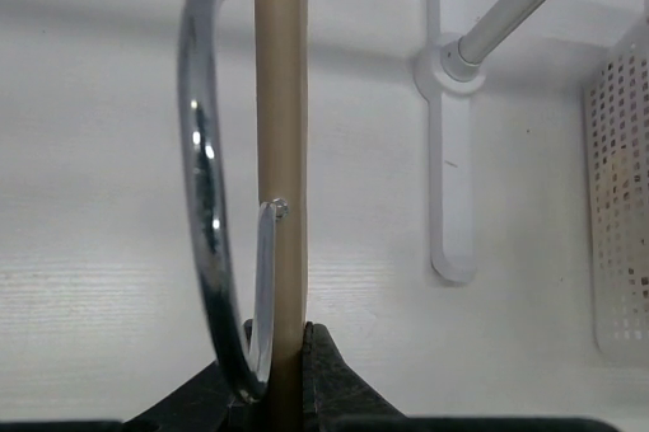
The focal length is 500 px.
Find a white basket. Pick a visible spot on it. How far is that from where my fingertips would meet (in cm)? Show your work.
Where the fingertips would meet: pixel (286, 331), depth ≈ 14.9 cm
White basket: pixel (638, 310), depth ≈ 39.4 cm
Forward = object depth − fingertip depth = 39.4 − 14.9 = 24.5 cm
Right of the fingertips ≈ 27.1 cm
Down from the fingertips ≈ 1.1 cm
Straight-line distance = √(forward² + right² + down²) = √(24.5² + 27.1² + 1.1²) = 36.5 cm
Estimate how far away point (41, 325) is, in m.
0.32
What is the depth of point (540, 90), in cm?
47.6
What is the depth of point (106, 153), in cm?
35.0
